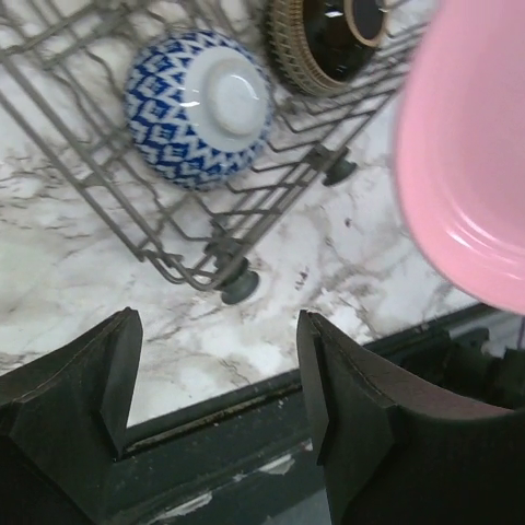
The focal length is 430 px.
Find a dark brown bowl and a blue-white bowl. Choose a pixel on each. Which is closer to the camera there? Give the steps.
Dark brown bowl: pixel (323, 41), depth ~ 34.0 cm
Blue-white bowl: pixel (198, 108), depth ~ 27.8 cm
Depths: 27.8 < 34.0
Answer: blue-white bowl
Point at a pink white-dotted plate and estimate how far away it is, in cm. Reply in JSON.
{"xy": [490, 152], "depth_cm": 17.3}
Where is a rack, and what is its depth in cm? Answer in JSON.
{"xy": [65, 37], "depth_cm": 28.6}
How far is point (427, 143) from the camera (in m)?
0.16
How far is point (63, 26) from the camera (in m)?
0.28
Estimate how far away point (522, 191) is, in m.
0.18
